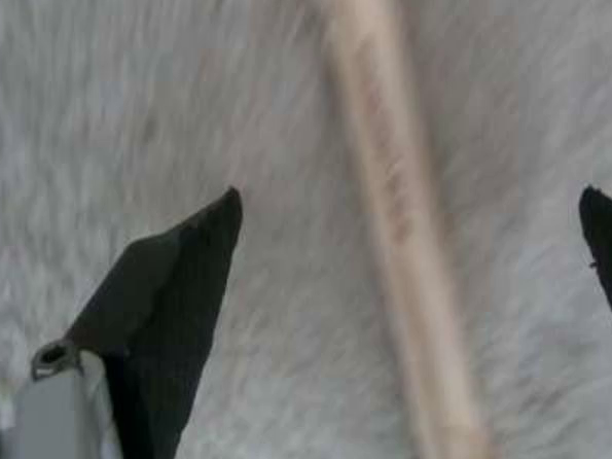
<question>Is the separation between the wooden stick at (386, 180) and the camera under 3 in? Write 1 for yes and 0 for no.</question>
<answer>0</answer>
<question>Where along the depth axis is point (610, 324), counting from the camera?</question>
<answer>Roughly 5.4 in</answer>
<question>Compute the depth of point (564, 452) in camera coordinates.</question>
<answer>Roughly 5.8 in</answer>
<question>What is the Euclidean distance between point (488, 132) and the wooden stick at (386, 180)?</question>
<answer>Roughly 1.2 in</answer>
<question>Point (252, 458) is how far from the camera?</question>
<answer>Roughly 5.7 in</answer>
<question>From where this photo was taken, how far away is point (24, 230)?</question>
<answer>Roughly 5.1 in</answer>
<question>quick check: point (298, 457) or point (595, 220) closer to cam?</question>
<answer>Point (595, 220)</answer>
